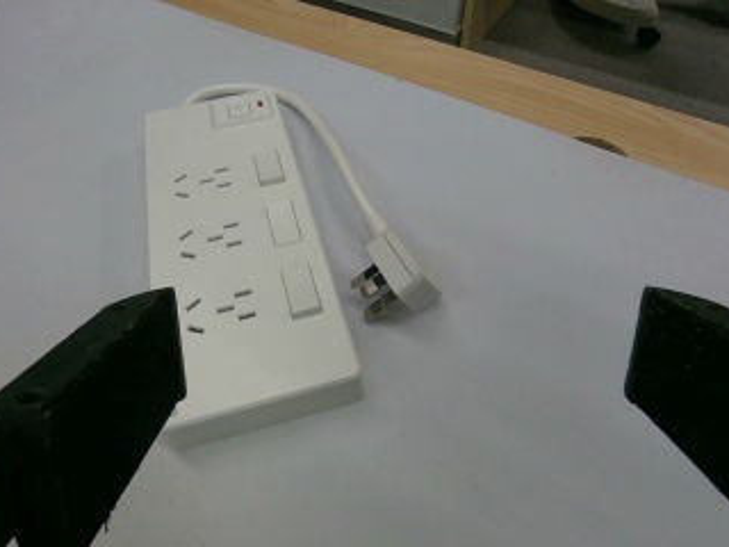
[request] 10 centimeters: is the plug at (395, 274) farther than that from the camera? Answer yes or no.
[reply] yes
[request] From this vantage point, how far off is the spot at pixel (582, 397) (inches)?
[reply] 8.8 inches
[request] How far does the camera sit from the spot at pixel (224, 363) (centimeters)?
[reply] 20.9 centimeters
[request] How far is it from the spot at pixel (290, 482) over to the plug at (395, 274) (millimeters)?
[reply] 99 millimeters
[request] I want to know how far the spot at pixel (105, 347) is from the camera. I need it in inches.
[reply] 2.8 inches
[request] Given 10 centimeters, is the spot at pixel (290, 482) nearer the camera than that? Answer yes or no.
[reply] no
